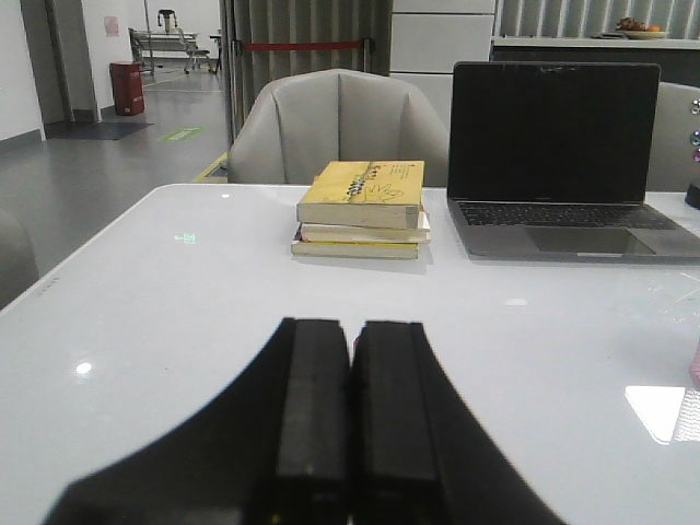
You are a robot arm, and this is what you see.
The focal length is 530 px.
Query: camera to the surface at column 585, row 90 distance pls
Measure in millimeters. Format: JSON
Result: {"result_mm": 796}
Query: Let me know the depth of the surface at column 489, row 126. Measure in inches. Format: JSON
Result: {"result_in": 31.9}
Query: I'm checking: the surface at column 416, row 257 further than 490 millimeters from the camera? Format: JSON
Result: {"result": true}
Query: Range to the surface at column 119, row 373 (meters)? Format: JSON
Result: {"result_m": 0.430}
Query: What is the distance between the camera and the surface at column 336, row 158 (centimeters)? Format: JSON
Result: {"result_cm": 121.1}
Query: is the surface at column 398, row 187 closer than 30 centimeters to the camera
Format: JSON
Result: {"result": false}
